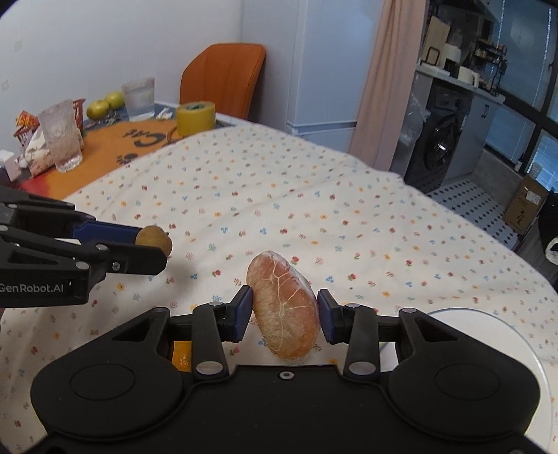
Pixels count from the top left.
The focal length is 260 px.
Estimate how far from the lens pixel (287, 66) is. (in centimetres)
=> From the lens, pixel (287, 66) is about 80.4 cm away.
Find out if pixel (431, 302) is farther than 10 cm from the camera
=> Yes
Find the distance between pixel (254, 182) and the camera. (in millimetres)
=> Pixel (254, 182) appears at a camera distance of 339 mm.
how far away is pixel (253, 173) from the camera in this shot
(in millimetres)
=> Looking through the camera, pixel (253, 173) is about 357 mm away.
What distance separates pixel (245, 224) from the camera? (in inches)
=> Measured from the camera, pixel (245, 224) is 10.7 in away.
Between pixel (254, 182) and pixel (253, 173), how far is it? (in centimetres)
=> A string stretched from pixel (253, 173) to pixel (254, 182) would measure 2.5 cm.
